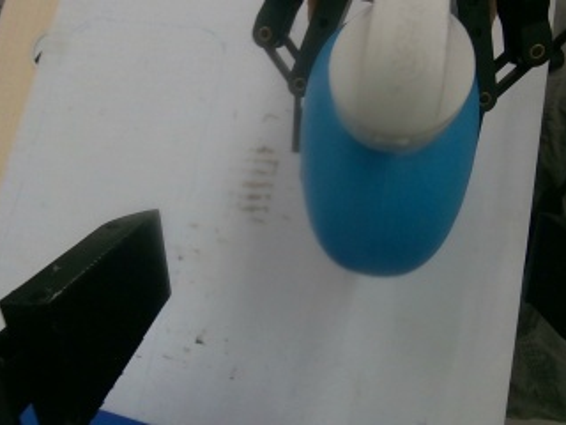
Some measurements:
Query: Estimate depth: the white sheet at <223, 293>.
Result: About 0.346 m.
Query: Estimate depth: the bottle at <386, 190>.
Result: About 0.107 m.
Query: Estimate depth: point <527, 213>.
Result: About 0.314 m.
Query: Estimate depth: point <322, 43>.
Result: About 0.144 m.
Query: Estimate depth: point <163, 126>.
Result: About 0.386 m.
Query: Estimate depth: point <76, 55>.
Result: About 0.418 m.
Query: In this photo, does point <398, 61> lie less than 0.05 m from the point the shot was taken from? (Y/N)
Result: N.
Query: How far does the camera sit from point <137, 379>?
Result: The camera is 0.345 m from point <137, 379>.
